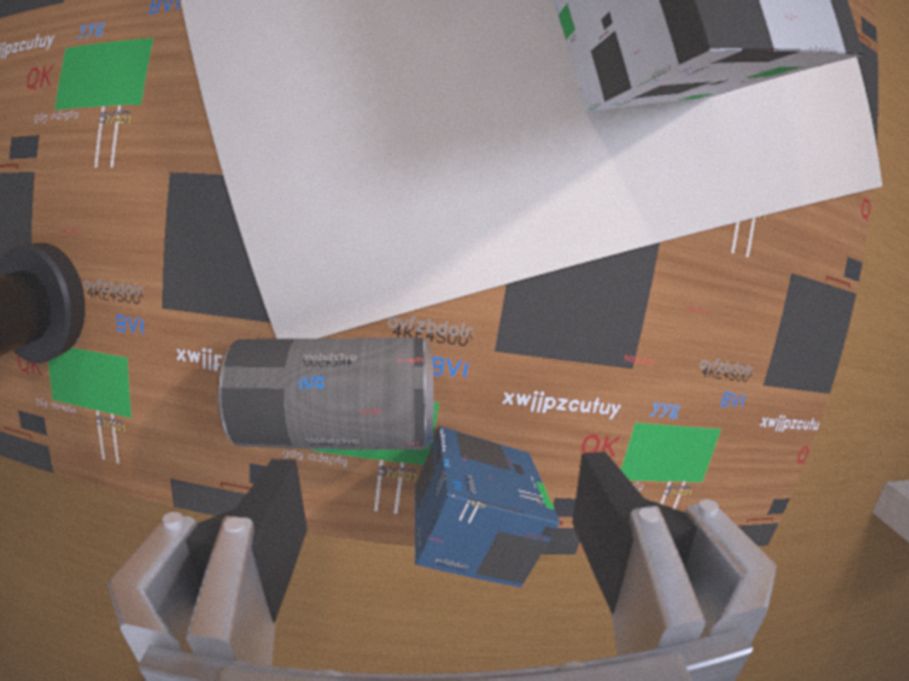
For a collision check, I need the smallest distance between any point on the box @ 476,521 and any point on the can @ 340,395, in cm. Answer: 1cm.
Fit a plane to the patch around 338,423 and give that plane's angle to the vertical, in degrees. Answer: 82°.
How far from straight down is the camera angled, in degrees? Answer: 16°.
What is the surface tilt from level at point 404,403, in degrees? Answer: 12°.
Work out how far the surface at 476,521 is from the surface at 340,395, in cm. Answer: 10cm.
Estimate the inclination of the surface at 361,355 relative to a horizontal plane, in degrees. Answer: 62°.
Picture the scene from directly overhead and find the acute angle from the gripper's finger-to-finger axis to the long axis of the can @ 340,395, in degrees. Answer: 1°.
